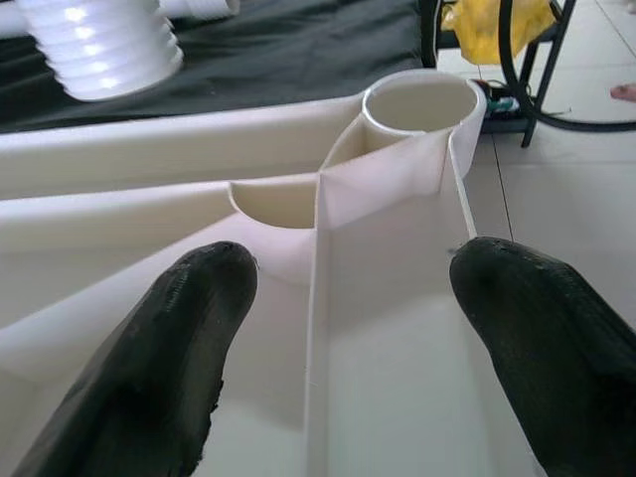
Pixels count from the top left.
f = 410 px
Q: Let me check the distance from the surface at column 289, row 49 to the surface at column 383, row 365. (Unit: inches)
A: approximately 11.5 in
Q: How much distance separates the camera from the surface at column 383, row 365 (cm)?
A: approximately 13.7 cm
